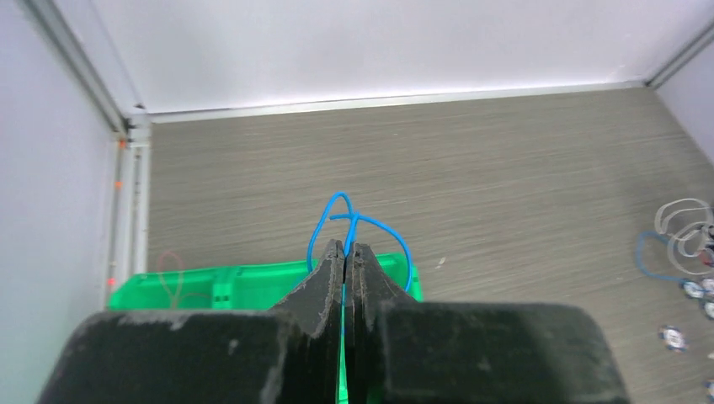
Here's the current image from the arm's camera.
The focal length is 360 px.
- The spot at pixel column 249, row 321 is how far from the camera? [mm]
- 33 mm
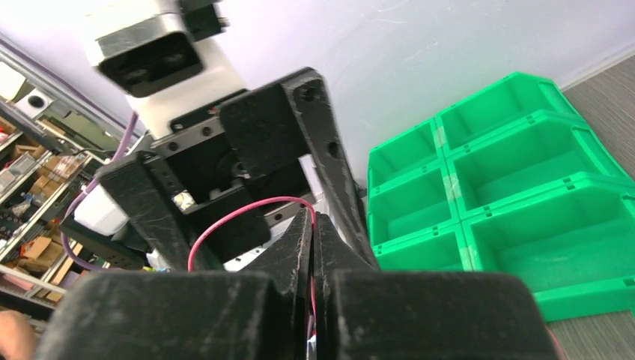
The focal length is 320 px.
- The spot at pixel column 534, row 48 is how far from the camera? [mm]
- 559 mm
